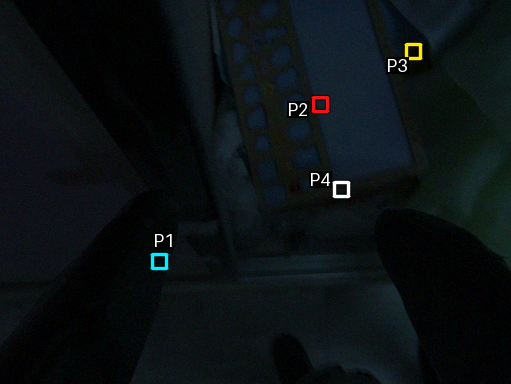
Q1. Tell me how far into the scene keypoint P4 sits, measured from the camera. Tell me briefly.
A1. Roughly 34.0 centimetres.

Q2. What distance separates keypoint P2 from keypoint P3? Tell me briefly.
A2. roughly 12.3 centimetres

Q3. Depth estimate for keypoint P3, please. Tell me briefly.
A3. The depth is 35.1 centimetres.

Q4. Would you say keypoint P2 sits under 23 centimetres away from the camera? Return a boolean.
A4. False

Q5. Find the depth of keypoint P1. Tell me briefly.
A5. Roughly 8.7 centimetres from the viewpoint.

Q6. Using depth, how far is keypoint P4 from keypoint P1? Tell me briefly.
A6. It's about 27.8 centimetres.

